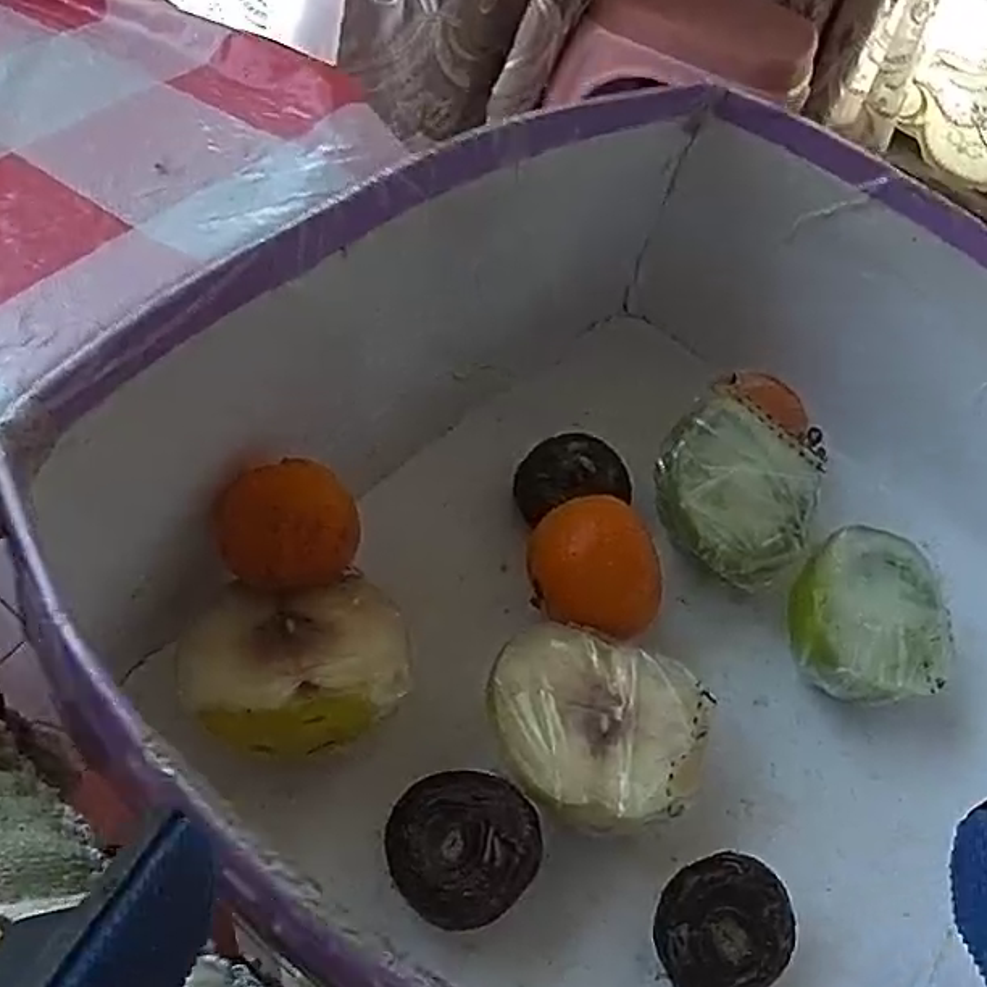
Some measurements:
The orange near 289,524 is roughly 3.9 centimetres across.
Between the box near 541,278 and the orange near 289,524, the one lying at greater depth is the box.
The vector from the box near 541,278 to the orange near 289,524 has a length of 14.7 centimetres.
